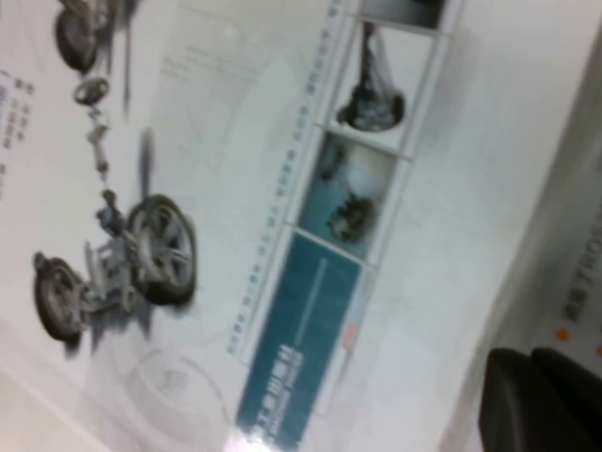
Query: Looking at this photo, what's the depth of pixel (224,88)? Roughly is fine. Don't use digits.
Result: Eighteen centimetres
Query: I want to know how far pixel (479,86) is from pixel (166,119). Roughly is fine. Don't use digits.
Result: Ten centimetres
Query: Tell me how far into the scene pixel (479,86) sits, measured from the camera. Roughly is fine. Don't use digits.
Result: Fourteen centimetres
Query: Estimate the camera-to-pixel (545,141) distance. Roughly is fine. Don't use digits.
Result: Thirteen centimetres
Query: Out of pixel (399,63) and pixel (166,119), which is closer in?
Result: Pixel (399,63)
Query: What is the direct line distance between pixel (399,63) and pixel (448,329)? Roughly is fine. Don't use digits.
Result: Seven centimetres
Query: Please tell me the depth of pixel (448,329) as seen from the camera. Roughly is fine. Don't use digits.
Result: Fifteen centimetres
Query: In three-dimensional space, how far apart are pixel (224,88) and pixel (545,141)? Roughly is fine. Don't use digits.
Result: Ten centimetres
